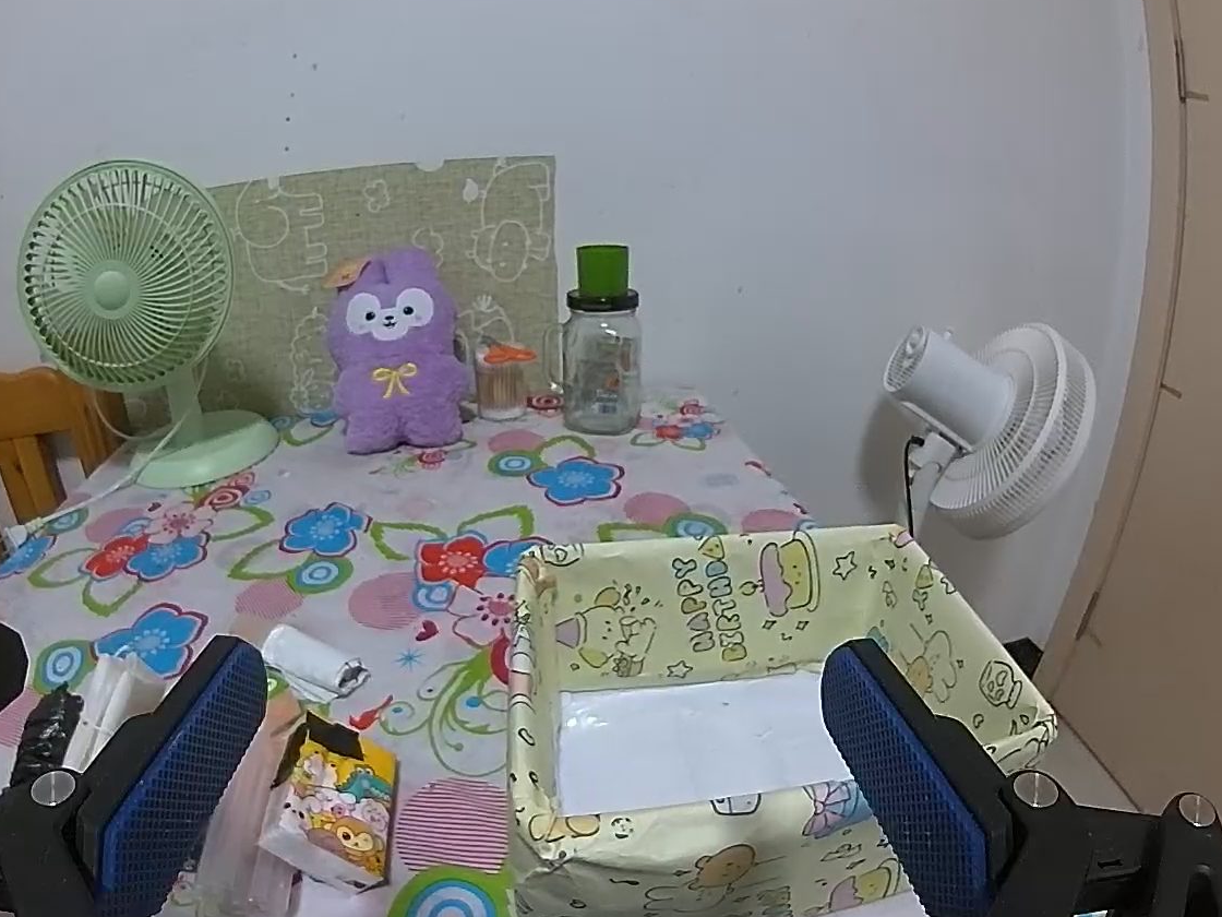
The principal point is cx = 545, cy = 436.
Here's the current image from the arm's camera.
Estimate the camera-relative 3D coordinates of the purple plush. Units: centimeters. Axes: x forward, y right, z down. (66.1, -15.1, -13.1)
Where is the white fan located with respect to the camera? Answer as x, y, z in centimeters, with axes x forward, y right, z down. (66.9, 55.6, -4.3)
